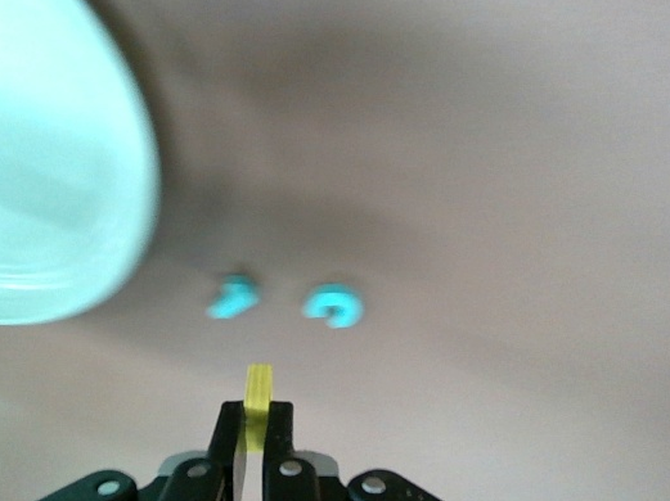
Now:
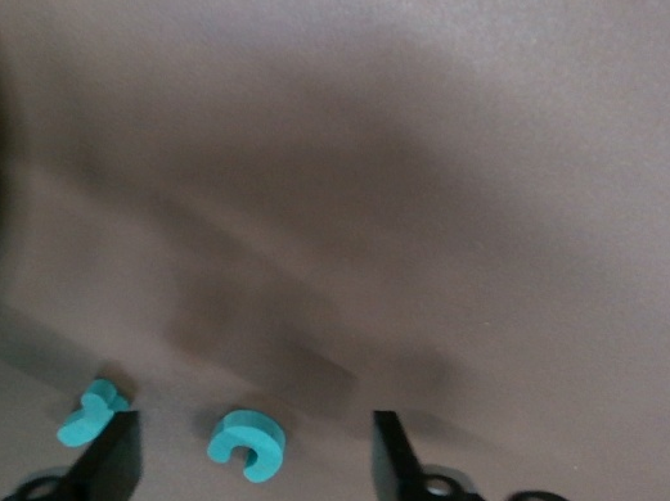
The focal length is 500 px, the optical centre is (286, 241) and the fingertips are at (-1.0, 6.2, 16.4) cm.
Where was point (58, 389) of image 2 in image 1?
[213, 279]
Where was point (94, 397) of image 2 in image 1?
[232, 286]
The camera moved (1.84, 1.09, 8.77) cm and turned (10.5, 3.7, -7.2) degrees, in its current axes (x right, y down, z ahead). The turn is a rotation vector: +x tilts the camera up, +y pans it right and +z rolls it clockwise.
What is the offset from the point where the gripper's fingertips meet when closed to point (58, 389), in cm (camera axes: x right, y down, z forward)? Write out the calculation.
In image 1: (213, 279)
Lens distortion: small
Without the rotation = (213, 279) rotated by (-10.5, -3.7, 7.2) degrees = (167, 362)
Disparity in x = 167 − 58 = 109 px
Pixels from centre = 167 − 286 = -119 px
Depth = (focal length × move right − pixels from centre × move ahead) / disparity = (500 × 1.84 − (-119) × 8.77) / 109 = (920 − (-1043.63)) / 109 = 1963.63 / 109 = 18.0 cm
Right of the camera = (x − centre x) × depth / focal length = (58 − 286) × 18.0 / 500 = -8.2 cm
Down from the camera = (y − centre y) × depth / focal length = (389 − 241) × 18.0 / 500 = 5.3 cm
Offset = (right, down, depth) − fingertips = (-8.2, 5.3, 18.0) − (-1.0, 6.2, 16.4) = (-7.2, -0.9, 1.6) cm
If I closed now, would that point be between the fingertips? no
